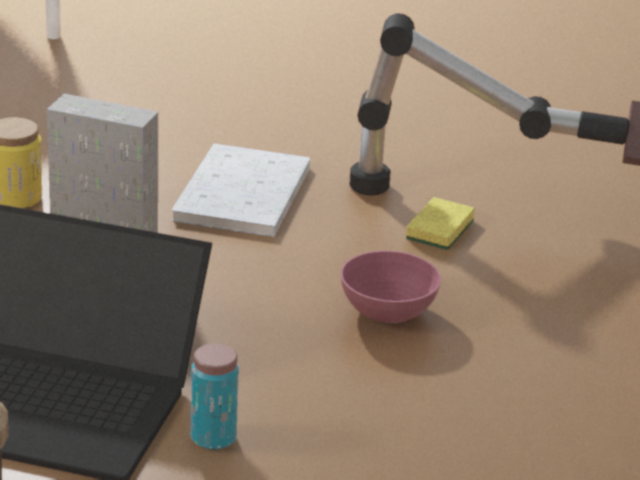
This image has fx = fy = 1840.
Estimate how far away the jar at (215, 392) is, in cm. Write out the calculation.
True size ≈ 13.8 cm
Endpoints: (215, 344), (215, 448)
Size in pixels = 448 - 344 = 104 px
Depth = focal length * true size / size in pixels = 1840 * 13.8 / 104 = 244.2 cm
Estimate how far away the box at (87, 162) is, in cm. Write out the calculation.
True size ≈ 16.8 cm
Endpoints: (48, 162), (157, 163)
Size in pixels = sqrt((157 - 48)^2 + (163 - 162)^2) = 109 px
Depth = focal length * true size / size in pixels = 1840 * 16.8 / 109 = 283.6 cm
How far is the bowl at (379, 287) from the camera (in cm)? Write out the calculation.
True size ≈ 15.0 cm
Endpoints: (342, 287), (439, 287)
Size in pixels = 439 - 342 = 97 px
Depth = focal length * true size / size in pixels = 1840 * 15.0 / 97 = 284.5 cm
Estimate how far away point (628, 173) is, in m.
3.155
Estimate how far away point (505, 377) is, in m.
2.584
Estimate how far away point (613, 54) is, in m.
3.601
